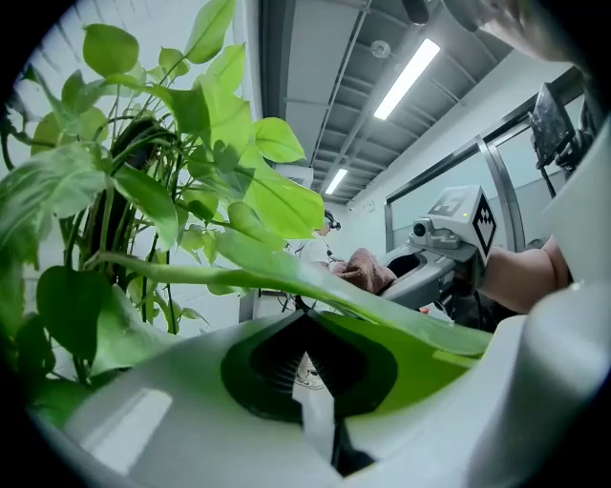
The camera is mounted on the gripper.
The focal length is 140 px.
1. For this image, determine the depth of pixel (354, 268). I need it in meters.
0.12m.
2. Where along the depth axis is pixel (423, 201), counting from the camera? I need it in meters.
1.92m.
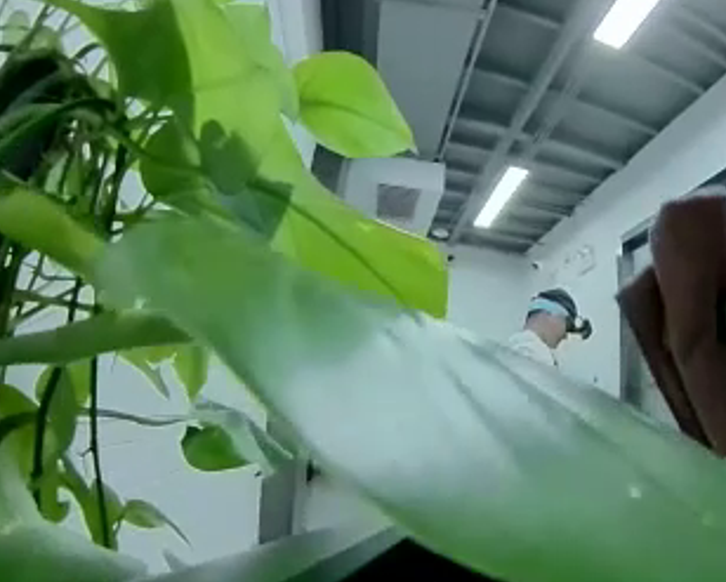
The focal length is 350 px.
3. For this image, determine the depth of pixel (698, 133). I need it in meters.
1.77m.
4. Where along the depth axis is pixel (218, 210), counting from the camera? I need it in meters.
0.24m.
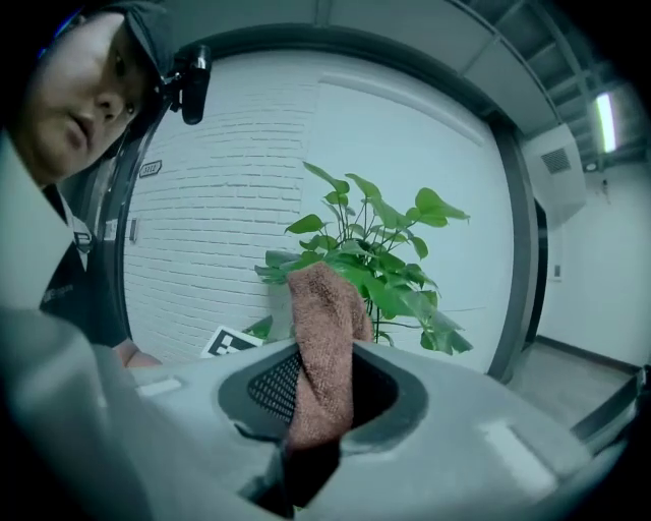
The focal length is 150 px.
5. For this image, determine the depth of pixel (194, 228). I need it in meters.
0.69m.
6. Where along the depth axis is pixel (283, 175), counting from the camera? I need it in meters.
0.75m.
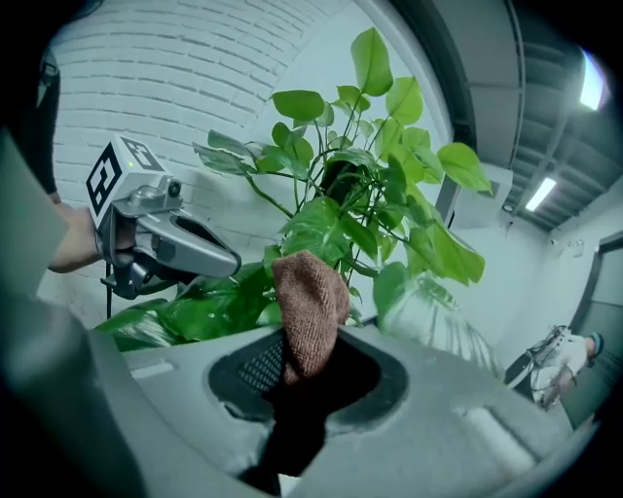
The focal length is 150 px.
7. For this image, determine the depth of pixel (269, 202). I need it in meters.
0.57m.
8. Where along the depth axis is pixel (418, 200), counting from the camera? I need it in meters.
0.16m.
